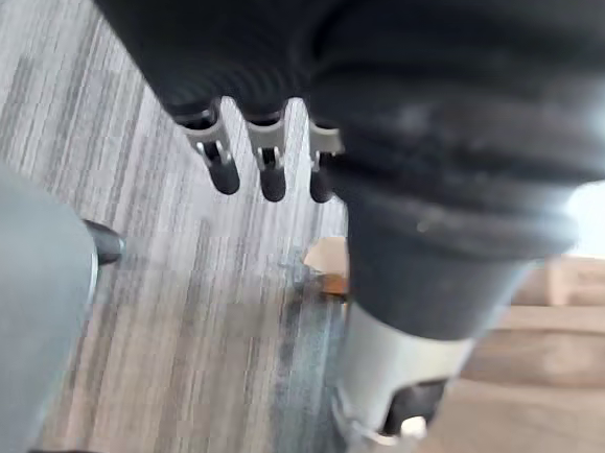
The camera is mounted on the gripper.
Compute the depth of the point at (451, 251) in camera coordinates.
A. 3.7 cm
B. 5.2 cm
C. 1.8 cm
D. 2.6 cm
B

The point at (506, 444) is how far from the camera?
A. 12.8 cm
B. 27.0 cm
B

how far between the point at (506, 444) and the point at (24, 296)
A. 37.3 cm
B. 22.0 cm
A

I want the one farther from the camera, the point at (24, 296) or the point at (102, 173).
A. the point at (24, 296)
B. the point at (102, 173)
B

